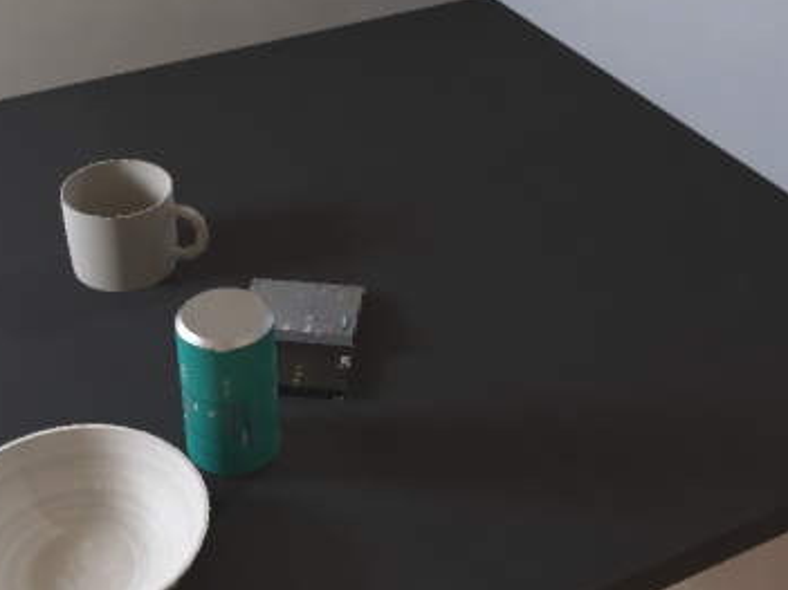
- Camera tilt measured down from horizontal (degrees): 37
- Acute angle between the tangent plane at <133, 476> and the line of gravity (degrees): 40
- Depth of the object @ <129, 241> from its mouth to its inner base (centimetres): 7
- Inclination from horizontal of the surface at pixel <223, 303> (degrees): 0
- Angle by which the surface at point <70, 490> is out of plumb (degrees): 48
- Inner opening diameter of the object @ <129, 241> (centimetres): 9
